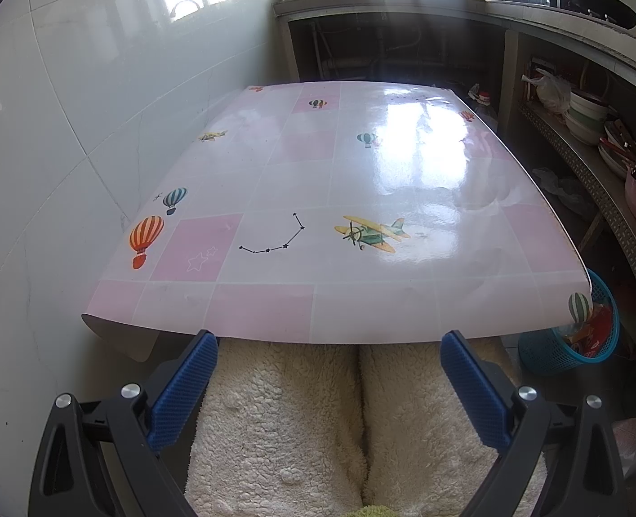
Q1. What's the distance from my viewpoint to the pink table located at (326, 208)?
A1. 28.9 cm

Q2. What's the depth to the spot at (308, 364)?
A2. 20.9 cm

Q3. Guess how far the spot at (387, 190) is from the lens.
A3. 29.3 cm

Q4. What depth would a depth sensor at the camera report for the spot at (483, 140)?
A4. 34.1 cm

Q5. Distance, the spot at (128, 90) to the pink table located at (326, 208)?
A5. 42.7 cm

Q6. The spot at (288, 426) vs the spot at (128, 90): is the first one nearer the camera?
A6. Yes

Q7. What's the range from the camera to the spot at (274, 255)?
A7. 25.8 cm

